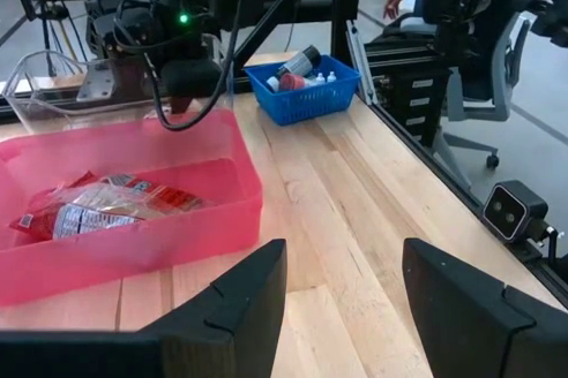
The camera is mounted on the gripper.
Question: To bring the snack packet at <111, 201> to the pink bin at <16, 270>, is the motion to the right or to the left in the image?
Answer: left

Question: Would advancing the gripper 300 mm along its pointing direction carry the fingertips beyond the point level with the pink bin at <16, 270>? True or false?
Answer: True.

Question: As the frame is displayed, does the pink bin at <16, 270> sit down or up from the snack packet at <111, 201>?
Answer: down

